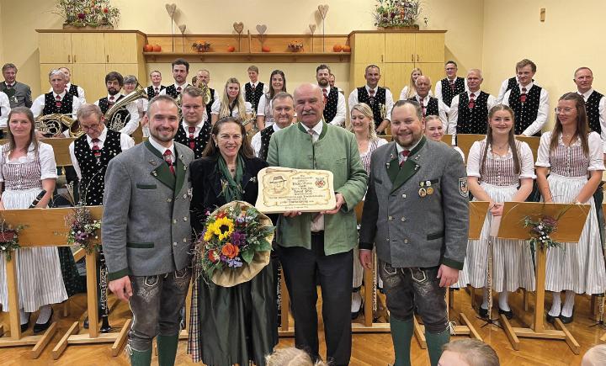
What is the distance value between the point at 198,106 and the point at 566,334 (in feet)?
11.2

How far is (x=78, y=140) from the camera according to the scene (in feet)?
13.6

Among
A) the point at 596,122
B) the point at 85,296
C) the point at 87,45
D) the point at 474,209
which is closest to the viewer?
the point at 474,209

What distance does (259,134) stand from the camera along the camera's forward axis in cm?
507

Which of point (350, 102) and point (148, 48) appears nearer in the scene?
point (350, 102)

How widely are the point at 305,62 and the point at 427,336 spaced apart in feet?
29.1

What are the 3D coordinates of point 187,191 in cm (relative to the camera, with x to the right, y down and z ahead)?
(-66, 5, 281)

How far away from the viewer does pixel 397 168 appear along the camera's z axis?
2799 millimetres

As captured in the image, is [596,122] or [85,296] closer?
[85,296]

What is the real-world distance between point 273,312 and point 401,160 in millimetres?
1178

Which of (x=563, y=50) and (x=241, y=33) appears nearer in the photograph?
(x=563, y=50)

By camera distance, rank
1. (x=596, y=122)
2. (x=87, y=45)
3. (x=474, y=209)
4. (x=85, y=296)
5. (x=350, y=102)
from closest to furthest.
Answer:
(x=474, y=209), (x=85, y=296), (x=596, y=122), (x=350, y=102), (x=87, y=45)

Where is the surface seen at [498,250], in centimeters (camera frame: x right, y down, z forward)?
(168, 58, 422)

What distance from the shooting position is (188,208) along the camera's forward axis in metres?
2.82

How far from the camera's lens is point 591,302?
173 inches

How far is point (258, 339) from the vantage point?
285 centimetres

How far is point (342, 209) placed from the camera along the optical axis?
9.29 ft

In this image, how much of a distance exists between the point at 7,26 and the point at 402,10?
8554mm

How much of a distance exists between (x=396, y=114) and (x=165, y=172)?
52.1 inches

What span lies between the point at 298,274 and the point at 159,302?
81 cm

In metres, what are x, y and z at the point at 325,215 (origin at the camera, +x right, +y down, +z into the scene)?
(0.13, 0.19, 2.84)

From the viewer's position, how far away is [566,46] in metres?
7.64

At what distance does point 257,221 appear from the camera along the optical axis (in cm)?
265
